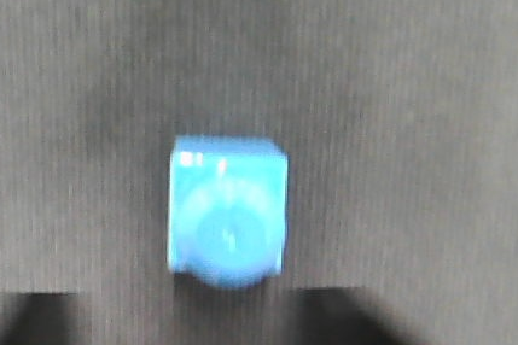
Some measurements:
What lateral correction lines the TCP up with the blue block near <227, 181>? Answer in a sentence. The left/right displacement of the blue block near <227, 181> relative to the tool tip is 0.012 m to the right.
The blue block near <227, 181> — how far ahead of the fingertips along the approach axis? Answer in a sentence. Moving straight along its axis, the tool tip reaches the level of the blue block near <227, 181> after 0.039 m.
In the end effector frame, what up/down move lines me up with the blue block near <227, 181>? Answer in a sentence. The up/down move of the end effector in its own frame that lines it up with the blue block near <227, 181> is 0.014 m up.
